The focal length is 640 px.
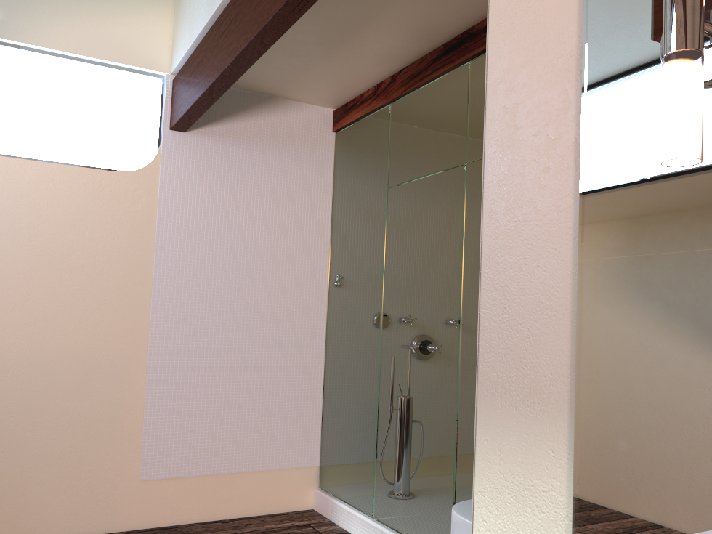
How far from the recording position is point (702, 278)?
2.44ft

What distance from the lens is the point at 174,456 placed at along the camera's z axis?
3.55 m

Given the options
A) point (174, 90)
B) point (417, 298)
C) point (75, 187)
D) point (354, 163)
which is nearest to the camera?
point (417, 298)

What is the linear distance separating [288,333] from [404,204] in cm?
113

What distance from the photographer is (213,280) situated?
3.70 metres

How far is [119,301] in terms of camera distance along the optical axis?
11.3ft

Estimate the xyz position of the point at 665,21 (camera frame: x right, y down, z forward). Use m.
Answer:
(0.35, -0.28, 0.74)

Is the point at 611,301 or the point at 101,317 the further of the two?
the point at 101,317

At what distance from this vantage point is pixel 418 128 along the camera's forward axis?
3.30 meters

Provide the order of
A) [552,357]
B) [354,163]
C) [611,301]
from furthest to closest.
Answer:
[354,163] → [552,357] → [611,301]

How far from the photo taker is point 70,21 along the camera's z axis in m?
3.49

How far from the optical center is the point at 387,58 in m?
3.38

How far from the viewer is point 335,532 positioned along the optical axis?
353 cm

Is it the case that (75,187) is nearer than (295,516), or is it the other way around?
(75,187)

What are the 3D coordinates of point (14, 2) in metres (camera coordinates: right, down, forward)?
(-1.75, -1.36, 3.37)

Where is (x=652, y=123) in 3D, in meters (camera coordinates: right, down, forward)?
(0.38, -0.18, 0.83)

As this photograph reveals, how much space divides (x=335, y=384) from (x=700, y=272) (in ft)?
10.6

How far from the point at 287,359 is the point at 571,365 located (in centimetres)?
308

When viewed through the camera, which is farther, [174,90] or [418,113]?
[174,90]

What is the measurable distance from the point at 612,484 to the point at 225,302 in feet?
10.1

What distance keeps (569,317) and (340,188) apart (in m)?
3.16

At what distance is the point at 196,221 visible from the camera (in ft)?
12.1

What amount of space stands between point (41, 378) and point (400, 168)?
2129 mm
